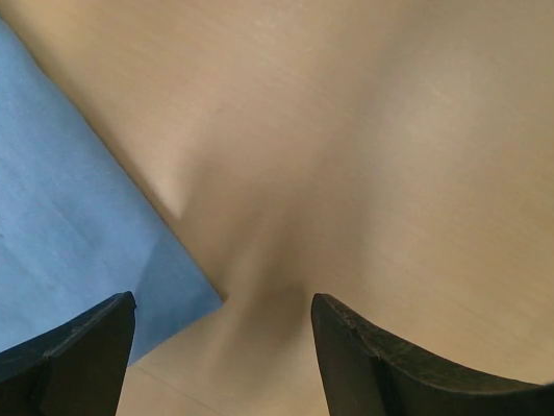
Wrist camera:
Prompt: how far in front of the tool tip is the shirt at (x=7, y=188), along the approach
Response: 3.1 centimeters

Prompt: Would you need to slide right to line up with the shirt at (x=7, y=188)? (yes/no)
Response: No

